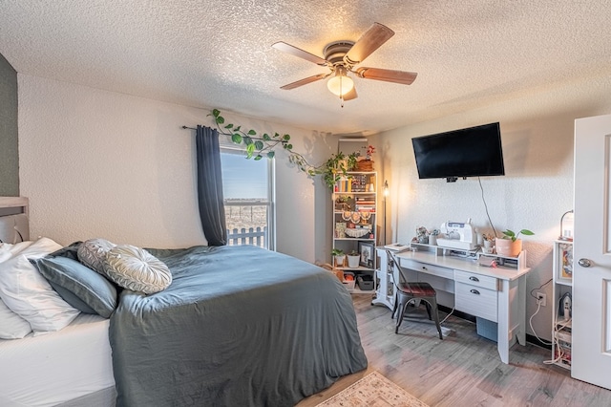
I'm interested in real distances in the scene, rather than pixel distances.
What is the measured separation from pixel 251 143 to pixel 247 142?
64 mm

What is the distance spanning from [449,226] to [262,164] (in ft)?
7.88

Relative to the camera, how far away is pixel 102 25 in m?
1.52

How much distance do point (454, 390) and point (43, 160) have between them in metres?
3.73

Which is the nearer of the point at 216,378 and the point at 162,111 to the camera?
the point at 216,378

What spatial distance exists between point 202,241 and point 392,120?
279 cm

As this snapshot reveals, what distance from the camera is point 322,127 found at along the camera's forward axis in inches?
148

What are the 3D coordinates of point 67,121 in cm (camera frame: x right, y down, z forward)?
(-211, -72, 233)

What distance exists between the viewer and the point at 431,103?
2.76 metres

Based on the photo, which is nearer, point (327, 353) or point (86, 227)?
point (327, 353)

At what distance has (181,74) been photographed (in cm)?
212

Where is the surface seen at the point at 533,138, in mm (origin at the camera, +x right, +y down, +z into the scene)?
(2196, -631, 2529)

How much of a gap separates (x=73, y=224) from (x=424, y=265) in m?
3.44

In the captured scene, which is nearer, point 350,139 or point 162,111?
point 162,111

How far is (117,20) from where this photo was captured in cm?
147

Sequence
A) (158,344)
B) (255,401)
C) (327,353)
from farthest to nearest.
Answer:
(327,353), (255,401), (158,344)

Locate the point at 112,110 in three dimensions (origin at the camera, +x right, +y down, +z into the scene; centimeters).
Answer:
(-186, -89, 252)

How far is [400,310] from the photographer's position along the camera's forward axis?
8.94ft

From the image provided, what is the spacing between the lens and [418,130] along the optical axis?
136 inches

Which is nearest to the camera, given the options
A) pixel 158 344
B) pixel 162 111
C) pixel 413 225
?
pixel 158 344

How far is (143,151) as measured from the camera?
2684 mm

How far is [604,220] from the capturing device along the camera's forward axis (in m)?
1.86

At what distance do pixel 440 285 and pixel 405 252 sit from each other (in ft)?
1.82
